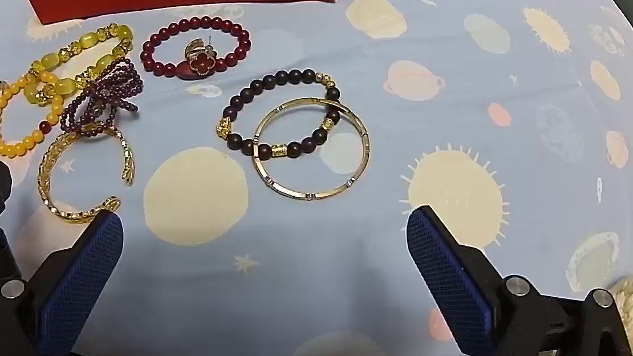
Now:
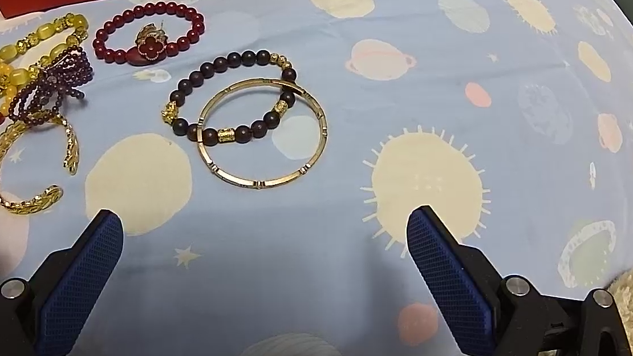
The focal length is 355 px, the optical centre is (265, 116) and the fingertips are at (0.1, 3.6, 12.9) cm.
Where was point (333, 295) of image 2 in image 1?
[376, 299]
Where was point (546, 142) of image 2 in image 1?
[560, 160]
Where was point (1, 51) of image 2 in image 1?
[43, 59]
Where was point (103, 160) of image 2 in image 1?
[160, 172]
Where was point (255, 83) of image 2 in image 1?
[304, 101]
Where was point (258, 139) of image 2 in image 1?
[307, 154]
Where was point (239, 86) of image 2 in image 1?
[290, 104]
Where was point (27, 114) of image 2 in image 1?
[80, 126]
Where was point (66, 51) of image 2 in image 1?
[114, 63]
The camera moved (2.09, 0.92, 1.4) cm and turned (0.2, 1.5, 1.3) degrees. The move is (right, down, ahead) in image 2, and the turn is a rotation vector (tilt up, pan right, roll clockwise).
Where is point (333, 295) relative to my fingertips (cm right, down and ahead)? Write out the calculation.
In image 1: (376, 299)
Lens distortion: too large to triangulate
Depth ≈ 12.8 cm
Right of the camera ≈ 2.8 cm
Down from the camera ≈ 7.2 cm
Offset = (right, down, depth) - fingertips = (2.8, 7.2, 12.8) - (0.1, 3.6, 12.9) = (2.7, 3.6, -0.1) cm
Between the fingers? no
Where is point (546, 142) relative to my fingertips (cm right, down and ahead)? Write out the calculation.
In image 1: (560, 160)
Lens distortion: too large to triangulate
Depth ≈ 17.1 cm
Right of the camera ≈ 17.7 cm
Down from the camera ≈ 1.6 cm
Offset = (right, down, depth) - fingertips = (17.7, 1.6, 17.1) - (0.1, 3.6, 12.9) = (17.6, -2.0, 4.2) cm
Between the fingers? no
